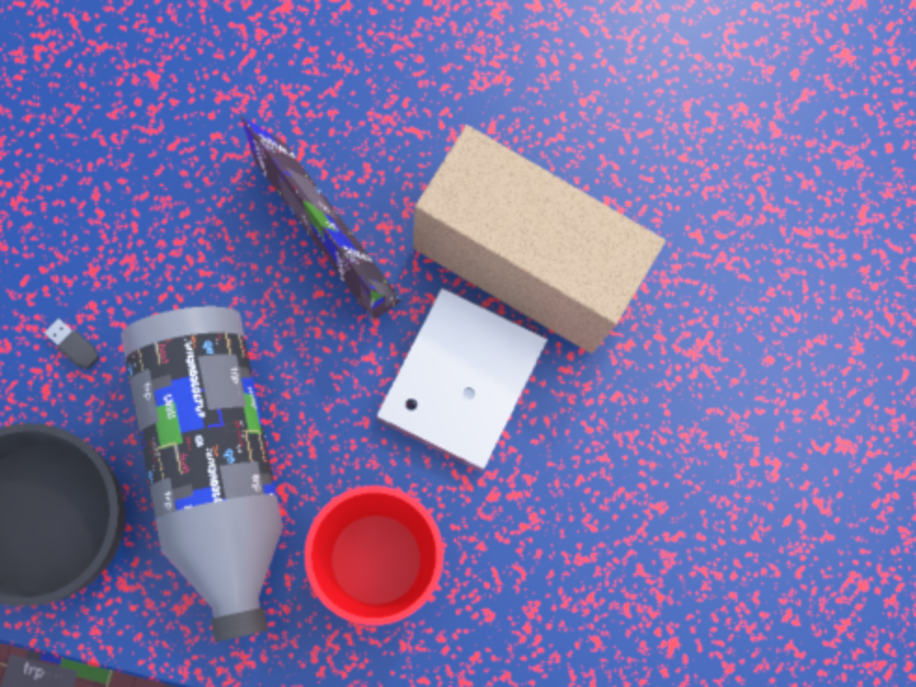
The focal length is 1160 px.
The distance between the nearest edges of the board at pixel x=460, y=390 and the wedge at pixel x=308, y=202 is 19 millimetres.
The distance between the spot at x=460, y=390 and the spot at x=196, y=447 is 160 millimetres.
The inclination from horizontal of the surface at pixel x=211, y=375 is 26°.
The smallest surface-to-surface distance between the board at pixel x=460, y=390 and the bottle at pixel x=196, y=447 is 67 millimetres.
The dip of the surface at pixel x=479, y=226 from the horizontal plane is 0°.
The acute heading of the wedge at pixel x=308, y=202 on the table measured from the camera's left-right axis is 53°.
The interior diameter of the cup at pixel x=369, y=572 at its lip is 66 millimetres.
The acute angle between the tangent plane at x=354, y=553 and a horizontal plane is 0°.
